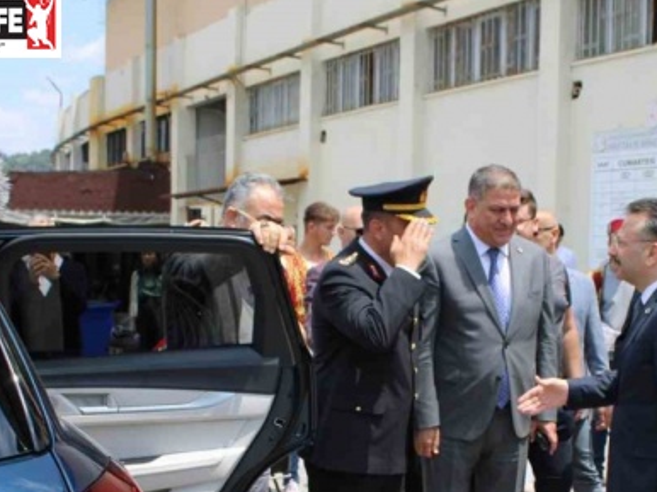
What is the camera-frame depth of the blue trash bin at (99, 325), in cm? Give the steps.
Opposite edges: (98, 301), (94, 357)
Real span parallel to the image plane ≈ 20.4 cm
Apparent span = √((98 − 94)² + (357 − 301)²) = 56 px
Focal length ≈ 1010 px
Depth = focal length × real span ÷ apparent span = 1010 × 20.4 ÷ 56 = 367.9 cm
